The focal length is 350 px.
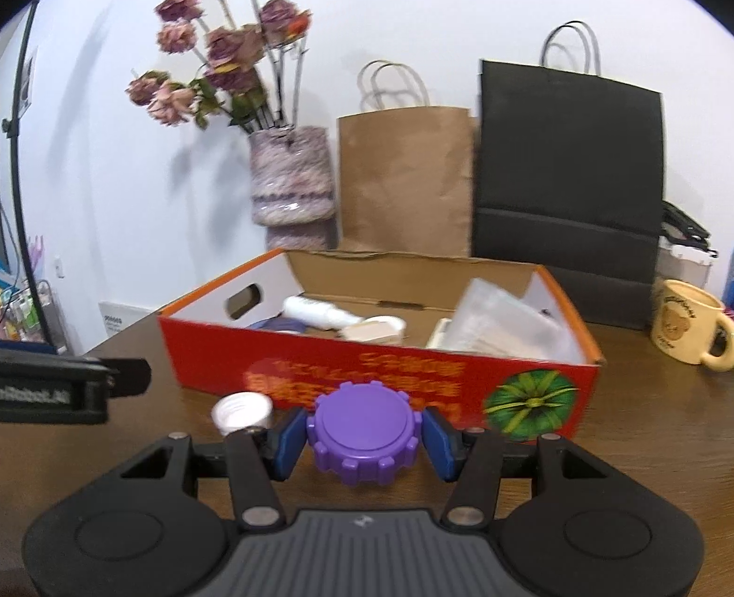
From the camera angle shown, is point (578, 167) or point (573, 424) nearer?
point (573, 424)

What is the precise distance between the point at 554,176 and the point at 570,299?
0.515ft

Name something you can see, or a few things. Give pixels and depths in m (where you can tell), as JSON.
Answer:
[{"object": "yellow bear mug", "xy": [687, 324]}, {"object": "purple ridged cap", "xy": [363, 436], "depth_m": 0.124}, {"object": "red cardboard box", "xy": [411, 382]}, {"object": "white cap", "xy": [242, 411], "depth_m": 0.225}]

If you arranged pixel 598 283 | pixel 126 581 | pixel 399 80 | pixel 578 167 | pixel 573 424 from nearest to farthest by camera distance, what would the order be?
pixel 126 581, pixel 573 424, pixel 578 167, pixel 598 283, pixel 399 80

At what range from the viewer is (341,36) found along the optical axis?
475mm

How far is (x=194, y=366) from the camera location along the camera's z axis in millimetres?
261

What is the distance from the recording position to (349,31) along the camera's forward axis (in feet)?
1.533

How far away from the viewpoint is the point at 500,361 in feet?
0.607

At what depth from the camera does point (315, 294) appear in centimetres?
46.6

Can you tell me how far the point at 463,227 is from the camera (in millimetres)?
458

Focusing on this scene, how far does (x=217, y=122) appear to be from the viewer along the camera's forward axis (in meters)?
0.611

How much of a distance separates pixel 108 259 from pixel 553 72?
1201mm

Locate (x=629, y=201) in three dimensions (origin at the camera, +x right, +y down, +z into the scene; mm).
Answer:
(325, -130, 330)

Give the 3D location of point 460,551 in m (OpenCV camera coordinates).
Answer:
(0.015, 0.040, 0.043)

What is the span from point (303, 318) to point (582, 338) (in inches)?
10.85

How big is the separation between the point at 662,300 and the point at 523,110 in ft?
0.957

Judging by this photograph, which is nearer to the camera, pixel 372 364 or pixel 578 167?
pixel 372 364

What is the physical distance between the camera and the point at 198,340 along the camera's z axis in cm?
24.5
